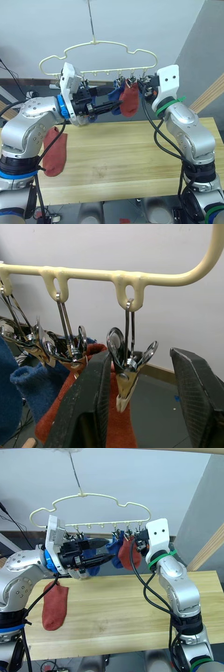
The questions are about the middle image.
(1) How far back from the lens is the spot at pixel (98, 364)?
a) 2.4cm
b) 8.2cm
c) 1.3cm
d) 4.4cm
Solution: b) 8.2cm
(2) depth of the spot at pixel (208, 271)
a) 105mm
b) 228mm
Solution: a) 105mm
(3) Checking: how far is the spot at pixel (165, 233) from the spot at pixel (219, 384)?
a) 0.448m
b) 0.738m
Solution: b) 0.738m
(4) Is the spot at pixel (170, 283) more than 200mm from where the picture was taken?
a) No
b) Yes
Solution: a) No
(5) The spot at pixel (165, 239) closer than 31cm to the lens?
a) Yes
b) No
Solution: b) No
